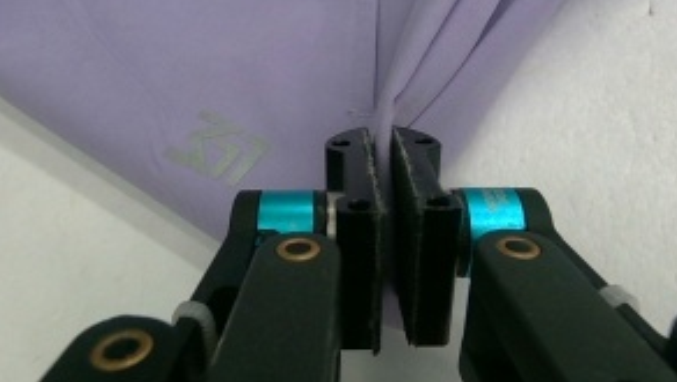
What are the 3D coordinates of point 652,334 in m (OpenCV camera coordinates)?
(0.039, 0.018, 0.062)

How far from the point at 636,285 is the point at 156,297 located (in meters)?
0.101

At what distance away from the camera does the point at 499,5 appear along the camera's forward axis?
124 millimetres

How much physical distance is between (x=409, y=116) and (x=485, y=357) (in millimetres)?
59

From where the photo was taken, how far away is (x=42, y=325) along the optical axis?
0.376 feet

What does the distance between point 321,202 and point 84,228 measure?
0.236 ft

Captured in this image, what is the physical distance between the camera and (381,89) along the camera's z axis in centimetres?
12.1

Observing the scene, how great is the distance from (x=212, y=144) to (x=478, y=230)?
6.3 cm

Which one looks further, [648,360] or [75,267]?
[75,267]

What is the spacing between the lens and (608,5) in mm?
134

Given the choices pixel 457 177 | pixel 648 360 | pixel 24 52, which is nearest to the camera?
pixel 648 360

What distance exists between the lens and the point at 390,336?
0.321 ft

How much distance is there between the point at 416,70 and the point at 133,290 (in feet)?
0.271

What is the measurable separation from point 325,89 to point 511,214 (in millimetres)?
57

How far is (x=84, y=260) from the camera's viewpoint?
0.121 m

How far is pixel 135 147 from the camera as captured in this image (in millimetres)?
118

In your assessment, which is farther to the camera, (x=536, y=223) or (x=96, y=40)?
(x=96, y=40)

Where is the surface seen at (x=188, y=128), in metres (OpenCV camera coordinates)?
(-0.035, -0.015, 0.118)

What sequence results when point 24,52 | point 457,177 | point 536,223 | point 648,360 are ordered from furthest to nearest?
point 24,52, point 457,177, point 536,223, point 648,360

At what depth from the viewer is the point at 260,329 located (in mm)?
56

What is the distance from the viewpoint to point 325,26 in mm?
130

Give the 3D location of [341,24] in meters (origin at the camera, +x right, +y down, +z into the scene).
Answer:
(0.001, -0.043, 0.130)
